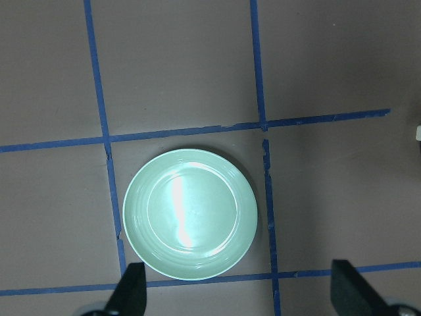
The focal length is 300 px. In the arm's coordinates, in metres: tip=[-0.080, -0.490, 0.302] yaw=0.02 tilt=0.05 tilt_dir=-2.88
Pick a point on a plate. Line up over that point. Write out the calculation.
Plate: pixel (191, 214)
Going straight down, the gripper lands at: (229, 173)
Error right in the image ≈ -0.059 m
Error up in the image ≈ -0.067 m
Image right, in the arm's axes = (cos(yaw), sin(yaw)) = (cos(0.02), sin(0.02)) = (1.000, 0.020)
Image up, in the arm's axes = (-sin(yaw), cos(yaw)) = (-0.020, 1.000)
Move = error right × image right + error up × image up = -0.059 × (1.000, 0.020) + (-0.067) × (-0.020, 1.000) = (-0.058, -0.068) m
Target = tip + move = (-0.080, -0.490) + (-0.058, -0.068) = (-0.138, -0.558) m
Distance to move = √((-0.058)² + (-0.068)²) = 0.089 m
Lined up to begin with (within 0.02 m)? 0.089 ≥ 0.02, so no
